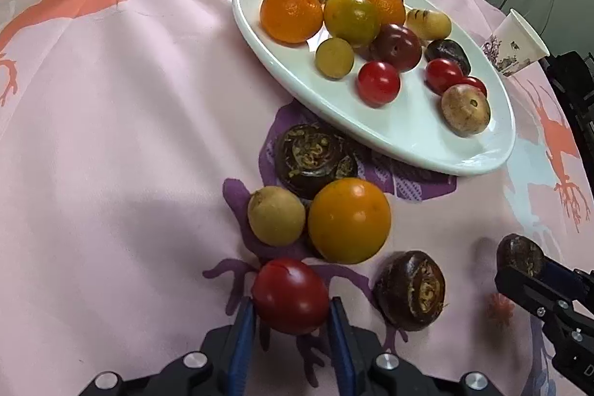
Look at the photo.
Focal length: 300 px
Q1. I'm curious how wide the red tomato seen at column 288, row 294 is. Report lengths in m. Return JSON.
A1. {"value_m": 0.032}

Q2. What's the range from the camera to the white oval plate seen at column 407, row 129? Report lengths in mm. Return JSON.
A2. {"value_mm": 189}

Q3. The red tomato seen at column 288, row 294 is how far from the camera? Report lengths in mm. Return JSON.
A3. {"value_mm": 113}

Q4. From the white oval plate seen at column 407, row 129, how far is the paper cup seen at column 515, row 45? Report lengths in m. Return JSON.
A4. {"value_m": 0.240}

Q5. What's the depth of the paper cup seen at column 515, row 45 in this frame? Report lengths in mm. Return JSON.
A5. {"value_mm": 227}

